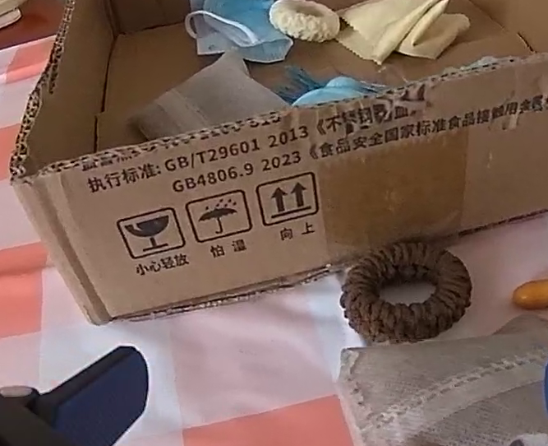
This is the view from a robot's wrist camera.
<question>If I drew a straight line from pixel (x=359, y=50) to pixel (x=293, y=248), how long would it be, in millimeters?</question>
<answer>150</answer>
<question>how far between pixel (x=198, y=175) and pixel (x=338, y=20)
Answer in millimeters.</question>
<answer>203</answer>
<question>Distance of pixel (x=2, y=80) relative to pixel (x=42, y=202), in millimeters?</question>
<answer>248</answer>
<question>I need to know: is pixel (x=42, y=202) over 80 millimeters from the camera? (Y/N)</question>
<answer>Y</answer>
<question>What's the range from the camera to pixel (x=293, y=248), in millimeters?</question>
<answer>213</answer>
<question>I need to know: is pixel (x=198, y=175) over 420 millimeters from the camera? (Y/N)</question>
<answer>N</answer>
